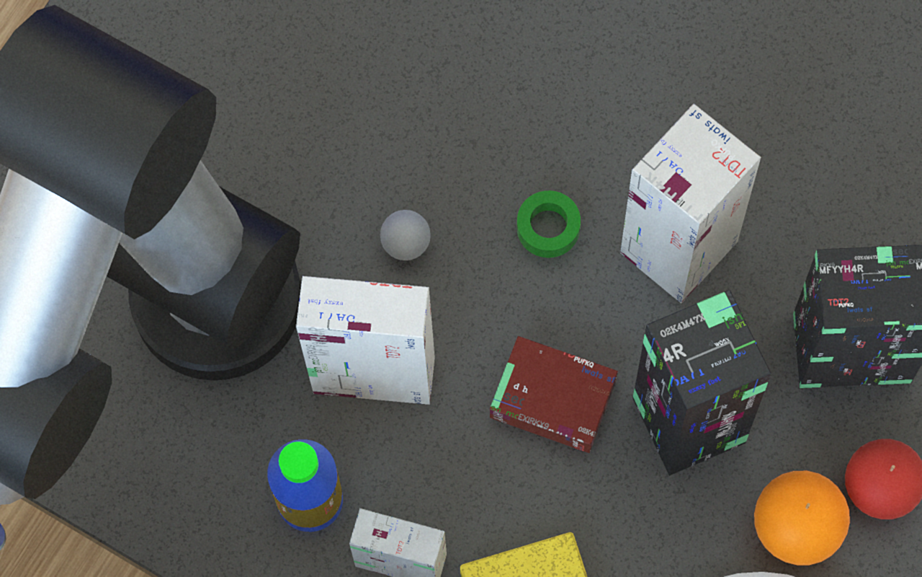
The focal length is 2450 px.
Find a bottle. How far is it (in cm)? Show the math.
Pixel: (305, 485)
Edges: (274, 496), (337, 474)
Apparent size = √((337 - 274)² + (496 - 474)²) = 67 px
True size ≈ 5.3 cm
Distance = focal length · true size / apparent size = 2450 · 5.3 / 67 = 193.8 cm
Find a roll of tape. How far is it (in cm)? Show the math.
Pixel: (548, 204)
Edges: (548, 190), (548, 257)
Apparent size = 257 - 190 = 67 px
True size ≈ 5.8 cm
Distance = focal length · true size / apparent size = 2450 · 5.8 / 67 = 212.1 cm
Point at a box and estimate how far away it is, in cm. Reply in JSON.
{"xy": [860, 317], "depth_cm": 190.4}
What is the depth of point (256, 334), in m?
2.044
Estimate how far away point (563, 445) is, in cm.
204.6
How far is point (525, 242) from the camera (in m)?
2.089
